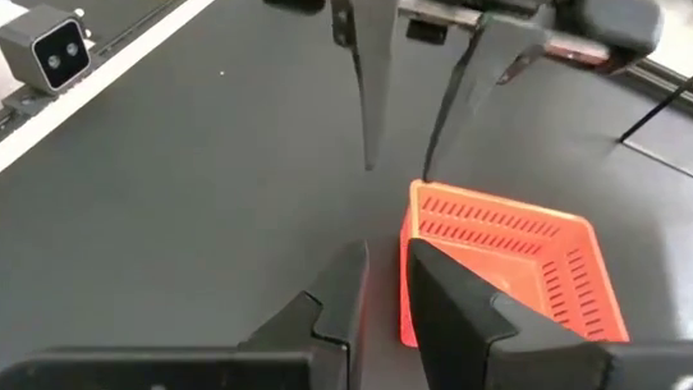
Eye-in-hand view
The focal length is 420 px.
Question: I'd like to know the distance between point column 189, row 12 and point column 509, row 327. Give it in inches.
Answer: 17.9 inches

Question: In three-dimensional space, how far apart are point column 159, row 53 and point column 449, row 216? Give it in inches.
Answer: 11.6 inches

Question: Give the depth of point column 353, row 324 relative to the camera. Give it in inches.
Answer: 2.6 inches

Question: the depth at point column 189, row 12? Give it in inches.
Answer: 16.7 inches

Question: Camera distance of point column 307, row 23? Give it in inches.
Answer: 18.4 inches

Question: Where along the depth axis is point column 509, row 327, counting from the camera? Give it in inches.
Answer: 2.5 inches

